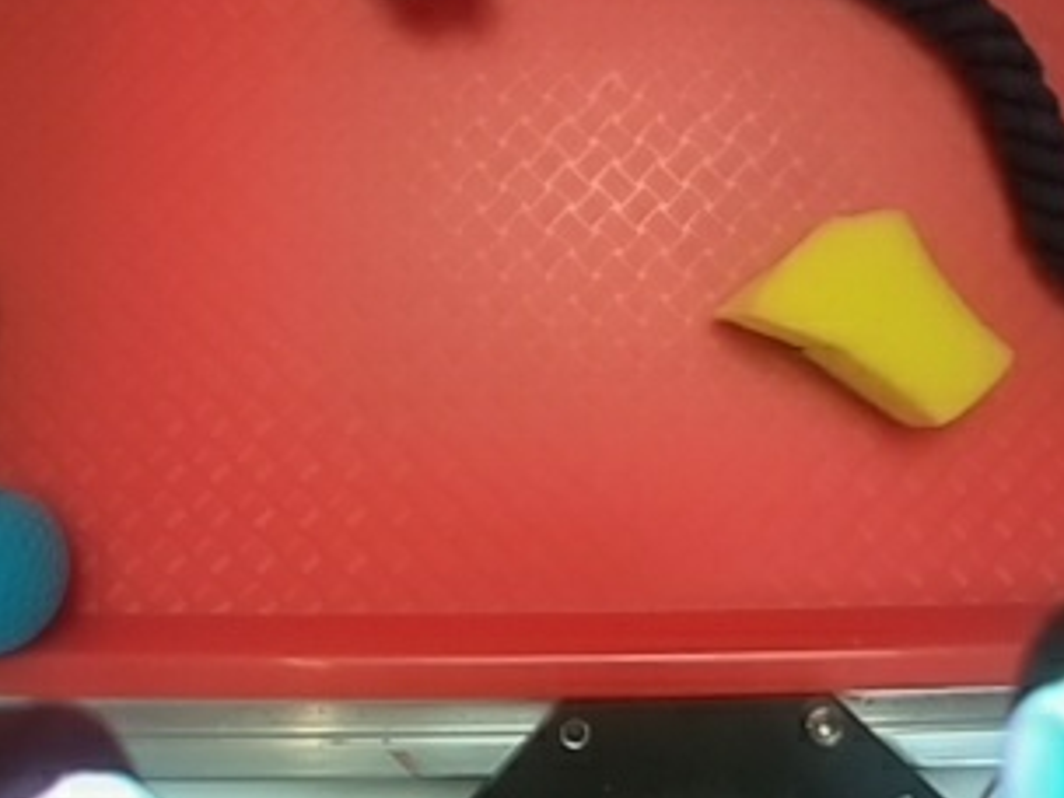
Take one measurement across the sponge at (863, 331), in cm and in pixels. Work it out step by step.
Actual size ≈ 5.3 cm
Edges: (796, 248), (939, 425)
Apparent size = sqrt((939 - 796)^2 + (425 - 248)^2) = 228 px
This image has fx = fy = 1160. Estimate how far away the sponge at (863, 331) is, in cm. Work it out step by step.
Depth = focal length * actual size / apparent size = 1160 * 5.3 / 228 = 27.0 cm
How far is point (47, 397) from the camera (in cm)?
29.0
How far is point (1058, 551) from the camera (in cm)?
29.6
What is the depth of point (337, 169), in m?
0.30
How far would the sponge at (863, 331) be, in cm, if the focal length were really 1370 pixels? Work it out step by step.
Depth = focal length * actual size / apparent size = 1370 * 5.3 / 228 = 31.8 cm
